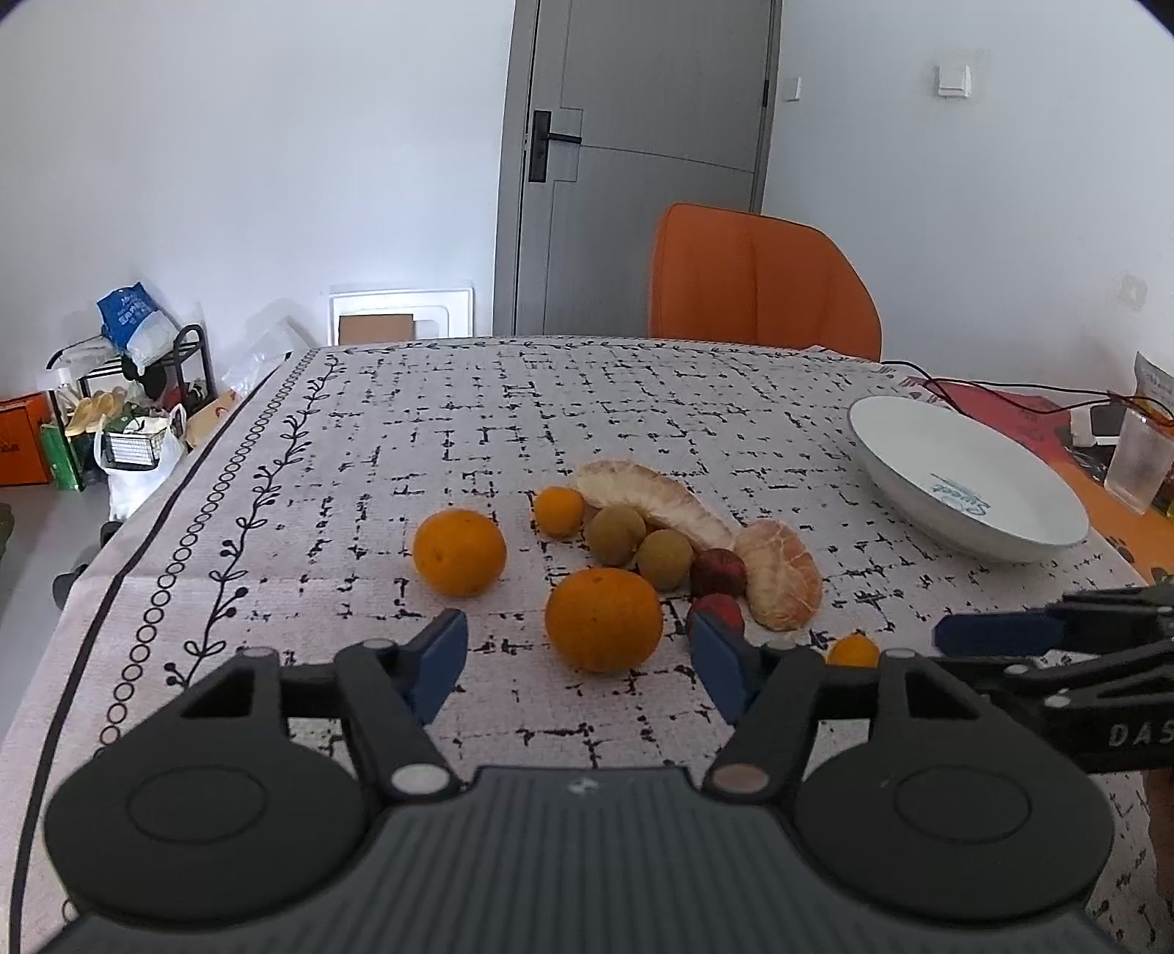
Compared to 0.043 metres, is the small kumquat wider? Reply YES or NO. NO
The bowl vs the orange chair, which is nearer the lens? the bowl
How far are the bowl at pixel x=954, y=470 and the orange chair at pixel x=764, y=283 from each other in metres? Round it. 0.60 metres
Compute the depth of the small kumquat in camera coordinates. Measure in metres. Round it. 0.26 metres
